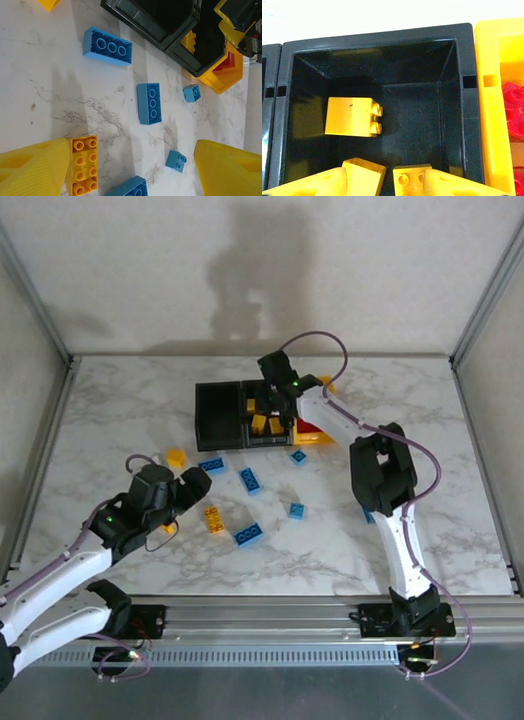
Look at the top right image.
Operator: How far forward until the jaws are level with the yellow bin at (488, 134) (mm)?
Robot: 6
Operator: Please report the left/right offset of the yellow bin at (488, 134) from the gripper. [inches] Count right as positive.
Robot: 2.0
